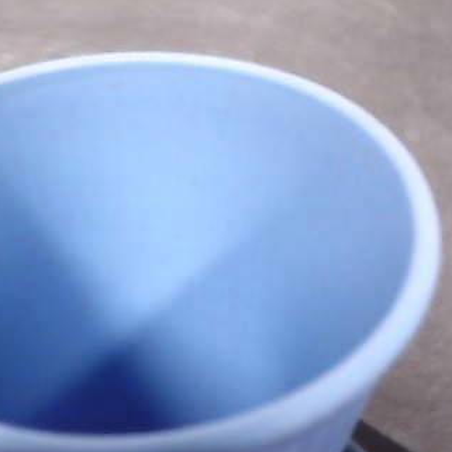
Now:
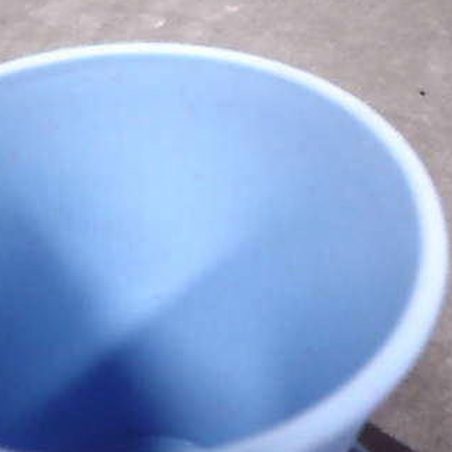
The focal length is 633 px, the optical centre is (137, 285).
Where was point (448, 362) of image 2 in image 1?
[436, 388]
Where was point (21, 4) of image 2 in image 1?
hidden
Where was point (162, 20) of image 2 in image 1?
hidden
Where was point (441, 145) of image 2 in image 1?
hidden
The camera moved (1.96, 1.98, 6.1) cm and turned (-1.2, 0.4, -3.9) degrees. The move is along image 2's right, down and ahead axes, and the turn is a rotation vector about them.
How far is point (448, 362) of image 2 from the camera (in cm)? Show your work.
Match in image 1: (436, 388)
Lens distortion: small
Corrected for the turn = (436, 388) rotated by (1.2, -0.4, 3.9) degrees = (422, 394)
Disparity in y = 394 − 362 = 32 px
Pixels from centre = 394 − 285 = 109 px
Depth = (focal length × move down − pixels from centre × move ahead) ÷ disparity = (633 × 1.98 − 109 × 6.1) ÷ 32 = (1253.34 − 664.9) ÷ 32 = 588.44 ÷ 32 = 18.4 cm
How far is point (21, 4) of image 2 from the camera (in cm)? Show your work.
Match in image 1: hidden, so can't triangulate
Depth by eye ≈ 37.6 cm
